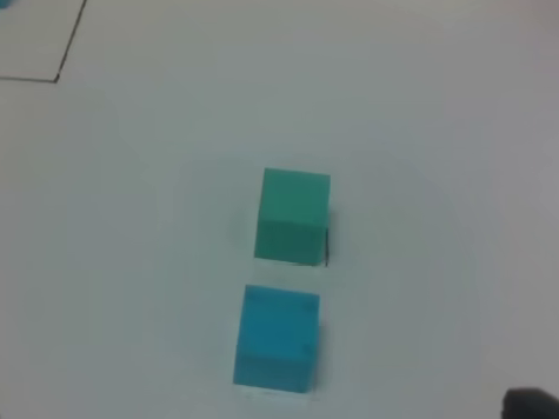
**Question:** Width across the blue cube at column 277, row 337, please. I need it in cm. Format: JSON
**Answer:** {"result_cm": 4.1}

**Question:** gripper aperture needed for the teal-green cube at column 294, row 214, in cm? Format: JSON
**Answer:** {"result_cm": 3.9}

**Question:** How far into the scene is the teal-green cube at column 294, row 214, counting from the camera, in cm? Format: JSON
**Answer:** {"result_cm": 39.9}

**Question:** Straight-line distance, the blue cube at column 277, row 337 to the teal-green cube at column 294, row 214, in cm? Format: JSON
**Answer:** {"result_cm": 7.6}

